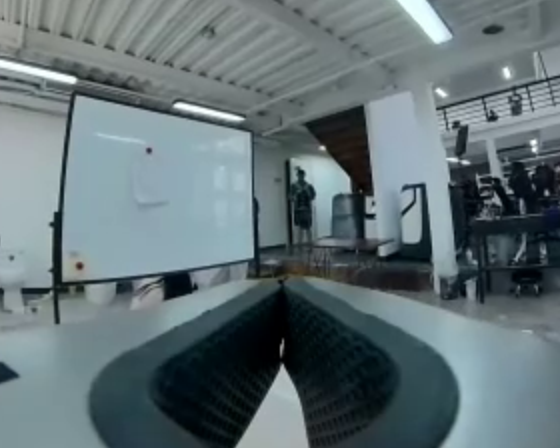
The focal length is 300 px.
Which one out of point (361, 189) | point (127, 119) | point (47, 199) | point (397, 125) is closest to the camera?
point (127, 119)

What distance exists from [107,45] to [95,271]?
261.7 centimetres

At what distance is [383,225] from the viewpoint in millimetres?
4273

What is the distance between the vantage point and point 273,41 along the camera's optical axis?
2773 mm

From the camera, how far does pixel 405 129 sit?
4749 mm

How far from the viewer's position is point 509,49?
8.337 ft

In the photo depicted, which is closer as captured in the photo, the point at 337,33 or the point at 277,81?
the point at 337,33

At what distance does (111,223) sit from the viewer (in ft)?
4.591

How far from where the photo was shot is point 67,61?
2833 millimetres

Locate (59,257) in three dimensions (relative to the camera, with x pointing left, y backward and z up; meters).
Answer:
(0.978, -1.230, -0.201)

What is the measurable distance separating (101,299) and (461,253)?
4714 mm

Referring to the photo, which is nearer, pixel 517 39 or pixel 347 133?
pixel 517 39

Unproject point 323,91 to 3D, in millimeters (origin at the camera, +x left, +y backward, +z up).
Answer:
(-678, -4324, 2032)

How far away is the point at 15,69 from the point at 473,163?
36.755ft

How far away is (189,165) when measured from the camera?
1717mm

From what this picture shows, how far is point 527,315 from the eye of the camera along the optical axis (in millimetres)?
2398

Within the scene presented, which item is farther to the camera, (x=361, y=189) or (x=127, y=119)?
(x=361, y=189)

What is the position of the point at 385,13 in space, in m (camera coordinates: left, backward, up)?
(-1.023, -2.278, 1.934)

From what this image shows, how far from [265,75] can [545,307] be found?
13.476ft

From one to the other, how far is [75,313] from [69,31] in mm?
3125

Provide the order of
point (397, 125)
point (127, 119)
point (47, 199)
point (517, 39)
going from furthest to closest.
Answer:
point (397, 125) → point (47, 199) → point (517, 39) → point (127, 119)

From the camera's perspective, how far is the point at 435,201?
3.541m

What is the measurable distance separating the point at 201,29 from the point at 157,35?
48.9cm
